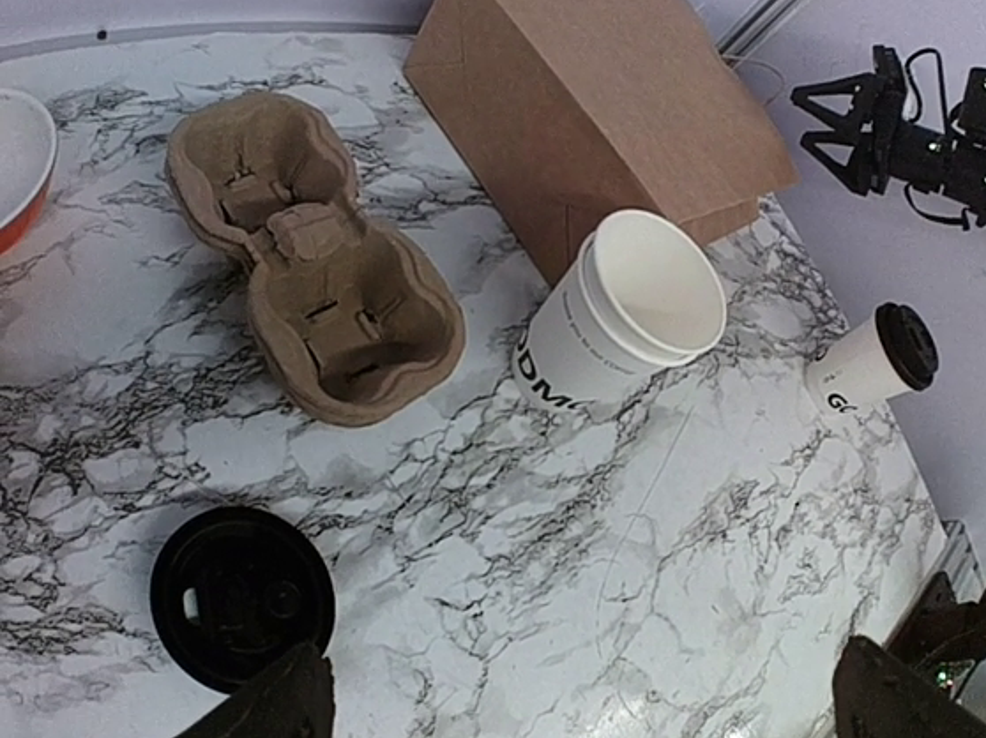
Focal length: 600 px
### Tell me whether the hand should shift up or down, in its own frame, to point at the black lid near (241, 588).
Down

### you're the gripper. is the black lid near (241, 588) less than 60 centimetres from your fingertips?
Yes

